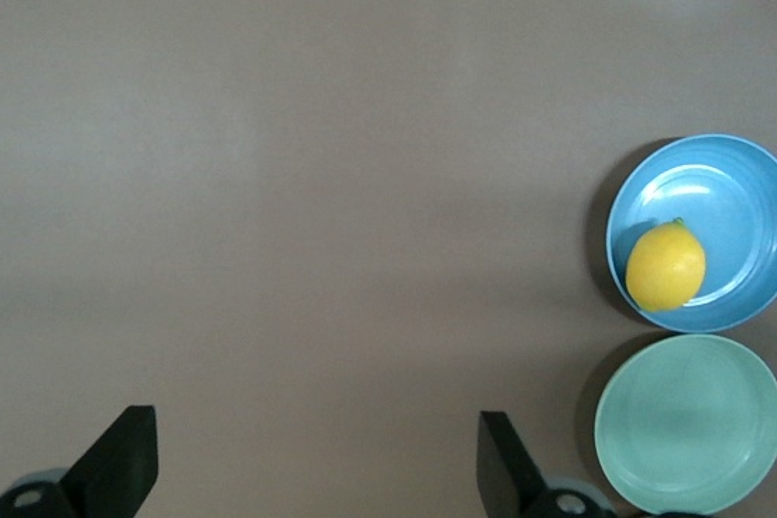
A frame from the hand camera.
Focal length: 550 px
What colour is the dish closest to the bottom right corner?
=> It is a pale mint green.
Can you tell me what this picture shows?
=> A plain greyish-brown surface is seen from above, with a blue bowl holding a yellow lemon, a pale green dish beside it, and two black gripper fingers at the bottom edge.
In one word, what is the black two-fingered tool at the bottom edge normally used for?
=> Gripping
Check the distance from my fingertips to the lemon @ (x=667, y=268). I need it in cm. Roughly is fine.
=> 45
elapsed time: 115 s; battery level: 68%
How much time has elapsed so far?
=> 115 seconds have elapsed.
